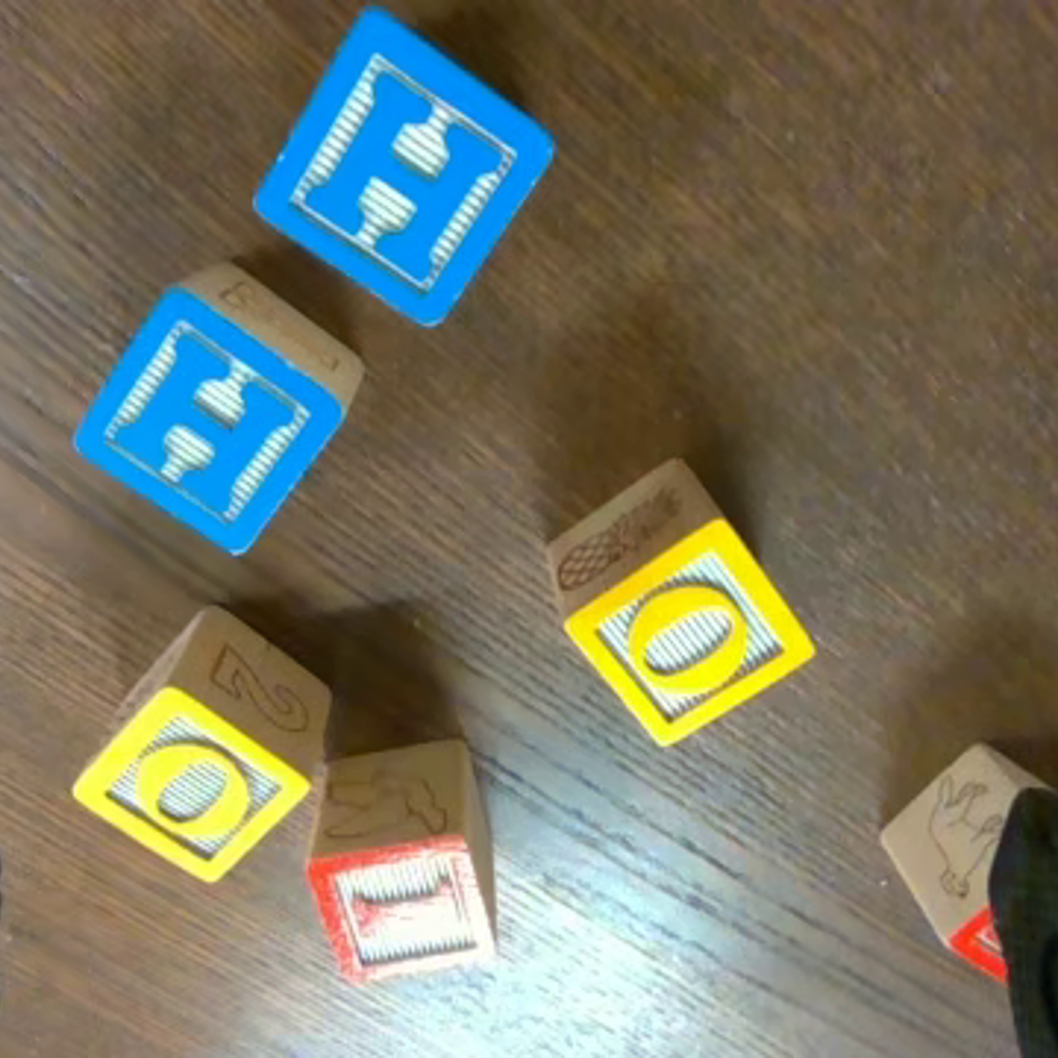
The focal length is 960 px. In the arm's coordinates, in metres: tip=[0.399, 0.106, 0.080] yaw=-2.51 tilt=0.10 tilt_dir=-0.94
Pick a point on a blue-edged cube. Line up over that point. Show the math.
Blue-edged cube: pixel (218, 409)
Spot straight below the gripper: (462, 548)
Offset right in the image ~ -0.035 m
Offset up in the image ~ 0.033 m
Image right, in the arm's axes = (cos(yaw), sin(yaw)) = (cos(-2.51), sin(-2.51)) = (-0.807, -0.590)
Image up, in the arm's axes = (-sin(yaw), cos(yaw)) = (0.590, -0.807)
Move = offset right * image right + offset up * image up = -0.035 * (-0.807, -0.590) + 0.033 * (0.590, -0.807) = (0.048, -0.006) m
Target = tip + move = (0.399, 0.106) + (0.048, -0.006) = (0.447, 0.100) m
Distance to move = sqrt(0.048**2 + (-0.006)**2) = 0.048 m
Lined up to begin with (within 0.02 m)? 0.048 >= 0.02, so no
